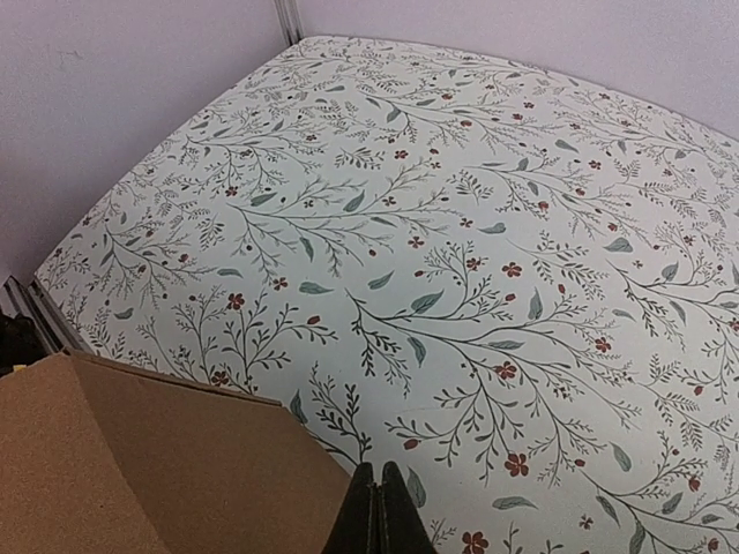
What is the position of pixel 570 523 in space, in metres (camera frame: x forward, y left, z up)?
(0.210, -0.138, -0.172)

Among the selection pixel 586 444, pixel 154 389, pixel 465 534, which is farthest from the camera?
pixel 586 444

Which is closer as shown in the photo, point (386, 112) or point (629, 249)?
point (629, 249)

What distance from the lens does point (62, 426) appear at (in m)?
0.091

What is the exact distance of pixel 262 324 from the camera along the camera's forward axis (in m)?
0.336

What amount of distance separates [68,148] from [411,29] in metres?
0.623

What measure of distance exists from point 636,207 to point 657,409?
22.6 cm

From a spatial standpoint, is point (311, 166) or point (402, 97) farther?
point (402, 97)

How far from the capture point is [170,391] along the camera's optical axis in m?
0.155

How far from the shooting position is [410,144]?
45.7 cm

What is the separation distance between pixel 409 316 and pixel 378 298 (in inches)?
1.28

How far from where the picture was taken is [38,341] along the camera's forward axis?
0.351m

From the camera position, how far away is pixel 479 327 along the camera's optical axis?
0.310 m

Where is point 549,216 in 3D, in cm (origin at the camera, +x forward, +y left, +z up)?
(36.7, -18.0, 5.8)

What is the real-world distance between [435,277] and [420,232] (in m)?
0.054

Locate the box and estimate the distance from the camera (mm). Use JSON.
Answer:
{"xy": [139, 462], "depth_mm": 99}

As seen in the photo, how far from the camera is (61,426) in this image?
91 millimetres

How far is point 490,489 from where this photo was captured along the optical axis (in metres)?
0.235
